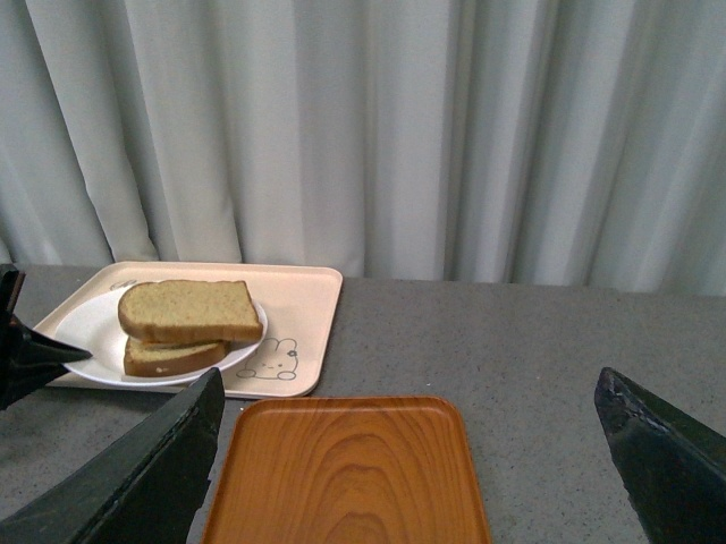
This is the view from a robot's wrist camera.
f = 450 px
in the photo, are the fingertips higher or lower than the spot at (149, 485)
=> The fingertips are higher in the photo.
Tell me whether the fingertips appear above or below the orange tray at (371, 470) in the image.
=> The fingertips appear above the orange tray at (371, 470) in the image.
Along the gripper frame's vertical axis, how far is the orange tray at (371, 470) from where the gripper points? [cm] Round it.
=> Shift 28 cm down.
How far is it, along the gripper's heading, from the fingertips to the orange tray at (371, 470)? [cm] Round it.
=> That'd be 18 cm.
